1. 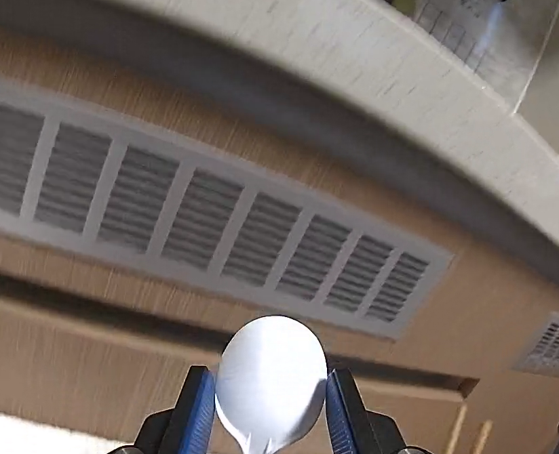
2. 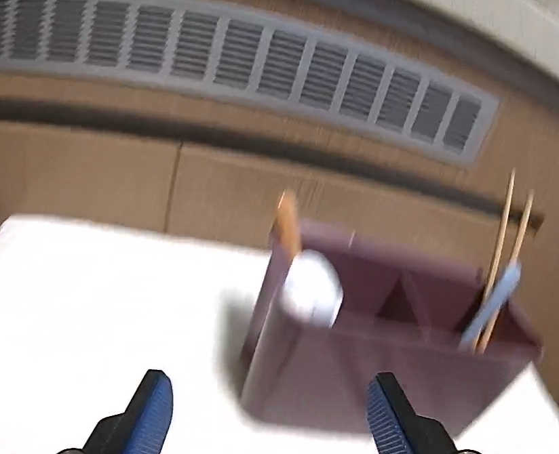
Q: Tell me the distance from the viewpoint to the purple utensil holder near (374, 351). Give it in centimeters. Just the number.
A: 20.7
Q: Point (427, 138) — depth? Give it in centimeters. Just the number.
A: 38.5
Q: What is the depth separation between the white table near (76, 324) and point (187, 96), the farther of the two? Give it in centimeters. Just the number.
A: 7.0
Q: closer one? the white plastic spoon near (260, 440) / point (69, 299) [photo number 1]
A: white plastic spoon near (260, 440)
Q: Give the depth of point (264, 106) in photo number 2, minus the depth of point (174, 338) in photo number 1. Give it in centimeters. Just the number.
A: 9.0
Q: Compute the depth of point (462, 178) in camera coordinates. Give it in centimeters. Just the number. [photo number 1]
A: 25.5
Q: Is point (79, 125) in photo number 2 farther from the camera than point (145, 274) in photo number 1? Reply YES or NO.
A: YES.
